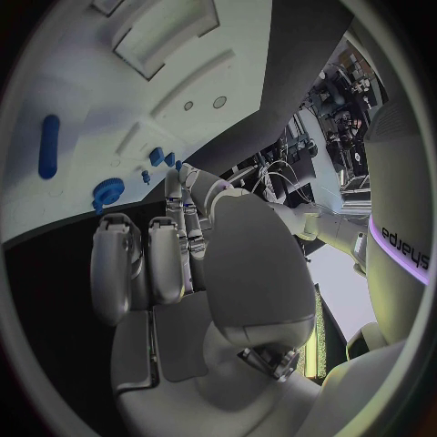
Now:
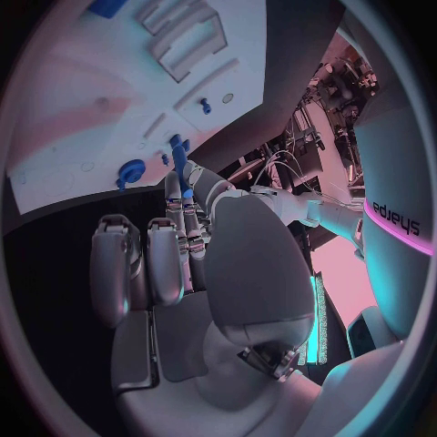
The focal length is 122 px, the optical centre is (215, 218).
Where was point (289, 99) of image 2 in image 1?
[287, 106]
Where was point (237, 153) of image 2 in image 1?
[228, 164]
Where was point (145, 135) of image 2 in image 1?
[117, 150]
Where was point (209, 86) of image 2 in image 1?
[196, 86]
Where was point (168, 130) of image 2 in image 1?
[146, 143]
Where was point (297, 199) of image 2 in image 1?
[294, 213]
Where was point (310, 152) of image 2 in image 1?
[303, 159]
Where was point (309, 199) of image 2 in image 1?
[306, 212]
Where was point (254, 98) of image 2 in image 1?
[250, 104]
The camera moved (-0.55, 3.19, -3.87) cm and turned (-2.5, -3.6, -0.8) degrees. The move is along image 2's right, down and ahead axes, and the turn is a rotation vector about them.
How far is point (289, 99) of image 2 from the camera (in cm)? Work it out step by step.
In image 1: (287, 106)
Lens distortion: too large to triangulate
Depth by eye ≈ 26.5 cm
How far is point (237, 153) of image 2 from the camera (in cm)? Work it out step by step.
In image 1: (228, 164)
Lens distortion: too large to triangulate
Depth by eye ≈ 58.4 cm
